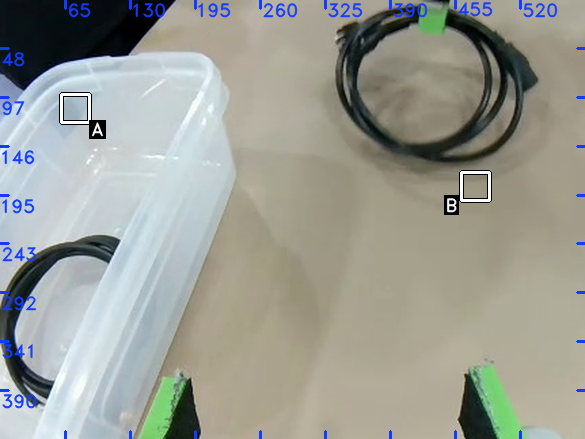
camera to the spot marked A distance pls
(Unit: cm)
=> Approximately 43 centimetres
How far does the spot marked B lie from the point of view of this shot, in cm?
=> Approximately 38 centimetres
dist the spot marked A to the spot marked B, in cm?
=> Approximately 37 centimetres
